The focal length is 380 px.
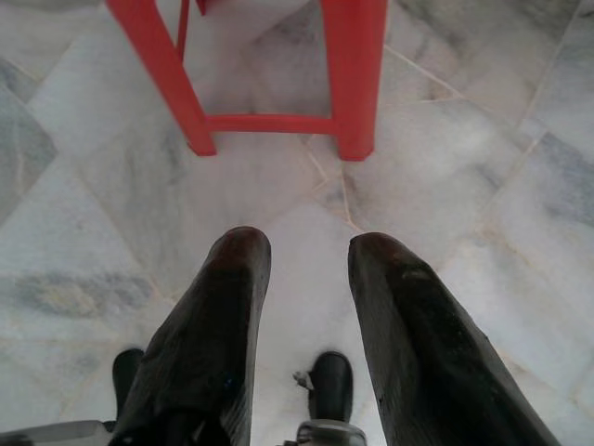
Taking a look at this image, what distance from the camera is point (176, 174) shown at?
70.0 cm

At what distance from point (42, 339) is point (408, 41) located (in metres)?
0.868

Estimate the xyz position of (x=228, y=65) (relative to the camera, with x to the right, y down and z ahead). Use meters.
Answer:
(-0.130, -0.303, 0.730)

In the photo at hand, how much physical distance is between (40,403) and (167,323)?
2.568ft

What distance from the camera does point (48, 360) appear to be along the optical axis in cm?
66.5

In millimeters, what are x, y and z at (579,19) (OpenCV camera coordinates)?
(528, -376, 695)

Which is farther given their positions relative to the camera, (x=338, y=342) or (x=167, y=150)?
(x=167, y=150)

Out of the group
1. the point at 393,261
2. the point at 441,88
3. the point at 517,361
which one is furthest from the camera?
the point at 441,88

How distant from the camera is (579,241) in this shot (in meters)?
0.636

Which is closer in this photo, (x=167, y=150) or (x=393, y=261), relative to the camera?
(x=393, y=261)

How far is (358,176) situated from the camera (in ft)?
2.212

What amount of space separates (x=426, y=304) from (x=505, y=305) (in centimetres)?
66.8

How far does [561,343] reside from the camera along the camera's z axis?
61.5cm

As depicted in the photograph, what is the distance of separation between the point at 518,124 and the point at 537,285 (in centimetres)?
28.7

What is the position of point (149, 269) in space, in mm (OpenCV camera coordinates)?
(-261, 87, 675)

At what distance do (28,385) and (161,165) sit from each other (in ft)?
1.477

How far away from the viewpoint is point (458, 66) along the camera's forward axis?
0.695m

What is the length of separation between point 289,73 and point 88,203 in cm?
45.1

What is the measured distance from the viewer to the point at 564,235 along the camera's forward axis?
0.639 m

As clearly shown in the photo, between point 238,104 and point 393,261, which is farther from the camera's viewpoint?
point 238,104

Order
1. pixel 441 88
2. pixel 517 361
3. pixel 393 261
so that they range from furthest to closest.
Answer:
1. pixel 441 88
2. pixel 517 361
3. pixel 393 261

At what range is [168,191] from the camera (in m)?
0.696

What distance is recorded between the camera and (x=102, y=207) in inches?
27.62
